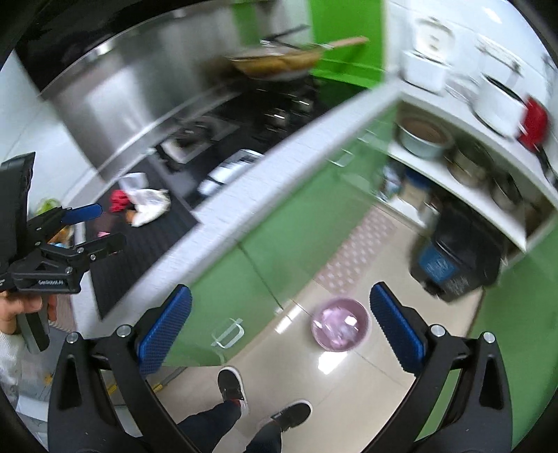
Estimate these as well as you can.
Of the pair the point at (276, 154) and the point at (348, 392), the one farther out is the point at (348, 392).
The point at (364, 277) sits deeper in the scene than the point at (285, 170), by 628 millimeters.
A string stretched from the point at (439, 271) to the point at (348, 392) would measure 705 millimeters.
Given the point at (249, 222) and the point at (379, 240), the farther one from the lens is the point at (379, 240).
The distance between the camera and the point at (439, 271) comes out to 778 millimeters.
